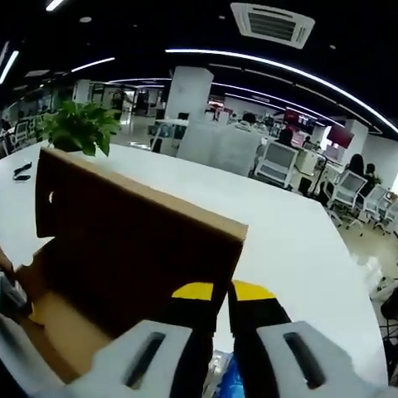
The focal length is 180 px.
What distance separates the green plant located at (x=81, y=125) from the camera? Use inches. A rough figure will do.
Answer: About 20 in.
At what distance from the camera does the surface at (x=340, y=189) appear? Use inches. A rough figure will do.
Answer: About 79 in.
Does the surface at (x=327, y=222) lie beyond 10 in of the camera? Yes or no?
Answer: Yes.
what is distance of the surface at (x=254, y=252) to the camera
Use inches. A rough figure will do.
Answer: About 17 in.
what is distance between the surface at (x=327, y=222) and the green plant located at (x=81, y=125)
Use inches. A rough figure will do.
Answer: About 44 in.
If you measured from the camera, would the surface at (x=249, y=88) or the surface at (x=166, y=187) be closer?
Answer: The surface at (x=166, y=187).
